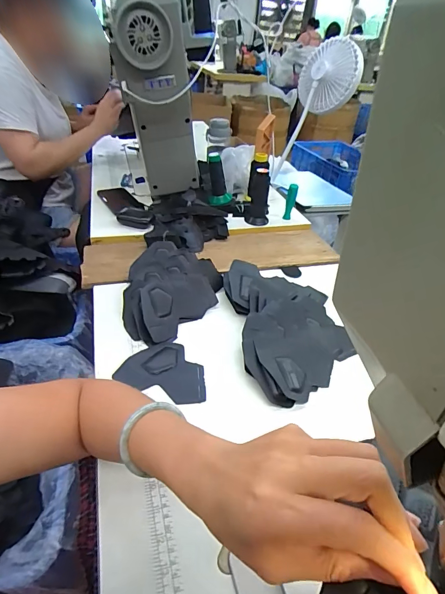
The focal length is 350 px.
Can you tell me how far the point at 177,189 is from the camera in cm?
100.3

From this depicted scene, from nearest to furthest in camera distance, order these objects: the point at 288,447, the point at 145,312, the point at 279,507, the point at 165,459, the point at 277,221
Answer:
the point at 279,507, the point at 288,447, the point at 165,459, the point at 145,312, the point at 277,221

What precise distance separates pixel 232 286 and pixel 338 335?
0.195 metres

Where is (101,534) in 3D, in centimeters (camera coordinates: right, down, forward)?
(-11.5, 22.5, 33.6)

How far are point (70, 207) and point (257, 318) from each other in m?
1.015

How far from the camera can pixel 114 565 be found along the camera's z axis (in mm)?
320

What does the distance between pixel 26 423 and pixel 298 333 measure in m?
0.390

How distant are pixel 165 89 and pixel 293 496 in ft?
2.740

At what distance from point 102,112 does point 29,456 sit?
123.9 cm

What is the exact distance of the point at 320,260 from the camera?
793mm

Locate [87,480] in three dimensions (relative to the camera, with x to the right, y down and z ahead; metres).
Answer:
(-0.180, 0.243, 0.470)

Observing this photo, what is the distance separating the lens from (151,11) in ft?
2.205

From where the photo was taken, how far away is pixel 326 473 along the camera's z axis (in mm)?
166

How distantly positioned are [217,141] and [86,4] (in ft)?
1.870

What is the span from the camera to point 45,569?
0.456 m

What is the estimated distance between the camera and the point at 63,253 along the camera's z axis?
109.9 cm

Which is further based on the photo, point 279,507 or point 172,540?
point 172,540

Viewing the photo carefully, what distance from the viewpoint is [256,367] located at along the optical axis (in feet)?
1.623

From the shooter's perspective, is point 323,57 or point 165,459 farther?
point 323,57

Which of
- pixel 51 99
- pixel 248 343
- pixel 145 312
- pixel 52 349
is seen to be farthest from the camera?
pixel 51 99

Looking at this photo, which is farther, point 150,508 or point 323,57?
point 323,57

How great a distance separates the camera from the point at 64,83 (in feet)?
4.327

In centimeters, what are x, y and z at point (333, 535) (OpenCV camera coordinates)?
(4.8, 10.3, 15.3)
